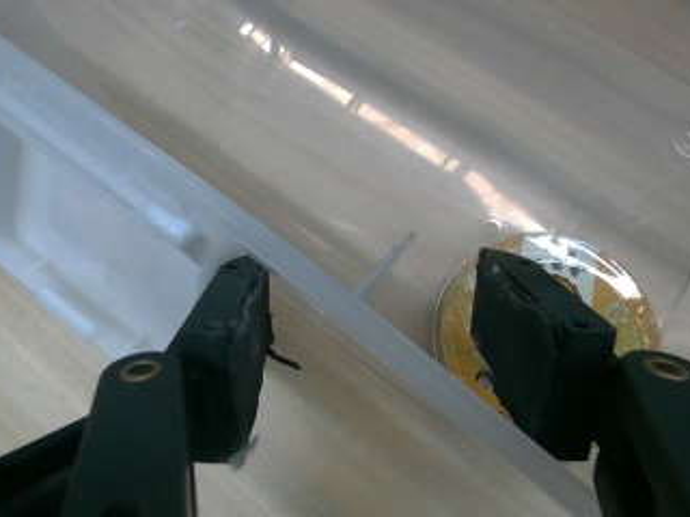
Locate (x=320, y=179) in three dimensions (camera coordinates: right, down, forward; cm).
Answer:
(-1.0, -3.2, 18.9)

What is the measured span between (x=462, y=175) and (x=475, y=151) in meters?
0.012

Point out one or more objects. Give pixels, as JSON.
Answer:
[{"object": "white latch", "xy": [59, 235]}]

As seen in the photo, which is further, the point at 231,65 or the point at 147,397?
the point at 231,65

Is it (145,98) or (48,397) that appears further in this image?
(145,98)

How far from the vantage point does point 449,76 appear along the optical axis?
20.2cm

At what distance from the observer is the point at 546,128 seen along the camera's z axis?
197mm

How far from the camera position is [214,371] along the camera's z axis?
2.73 inches

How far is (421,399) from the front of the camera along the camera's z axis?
16.9 centimetres

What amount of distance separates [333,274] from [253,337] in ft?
0.324

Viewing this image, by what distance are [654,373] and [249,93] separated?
179 millimetres

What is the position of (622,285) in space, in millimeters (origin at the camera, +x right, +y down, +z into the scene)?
(90, 9, 154)

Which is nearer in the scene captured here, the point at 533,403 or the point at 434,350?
the point at 533,403

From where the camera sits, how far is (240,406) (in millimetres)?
73

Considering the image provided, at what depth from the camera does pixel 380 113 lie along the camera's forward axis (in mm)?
197

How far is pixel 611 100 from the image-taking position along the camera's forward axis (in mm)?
201

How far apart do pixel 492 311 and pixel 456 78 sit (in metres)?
0.142

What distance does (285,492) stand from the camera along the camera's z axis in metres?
0.161
